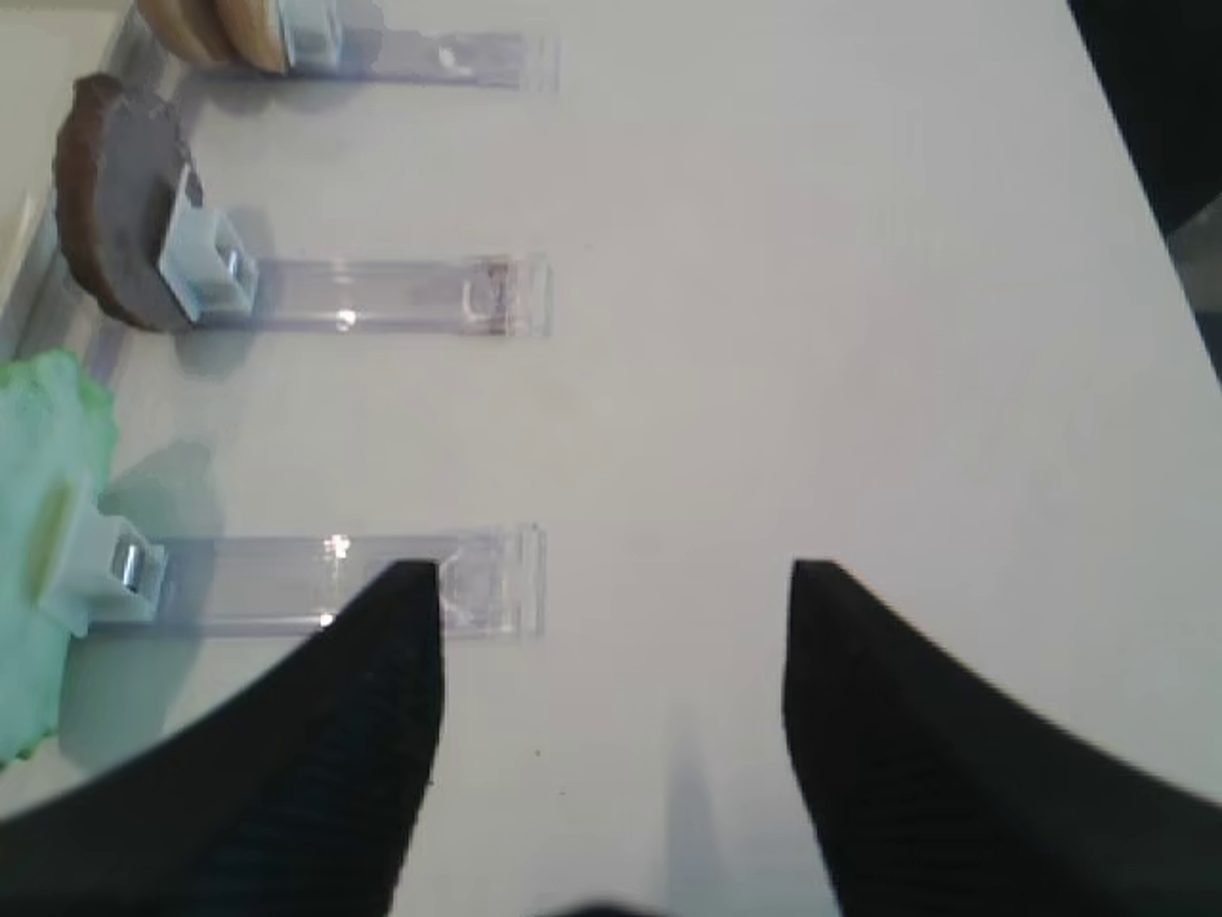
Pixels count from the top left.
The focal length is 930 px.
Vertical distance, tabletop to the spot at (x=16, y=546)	6.2 centimetres
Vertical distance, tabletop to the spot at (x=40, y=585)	4.7 centimetres
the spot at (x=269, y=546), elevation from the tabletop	0.0 centimetres
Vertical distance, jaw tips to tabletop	19.2 centimetres
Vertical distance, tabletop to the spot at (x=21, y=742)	3.0 centimetres
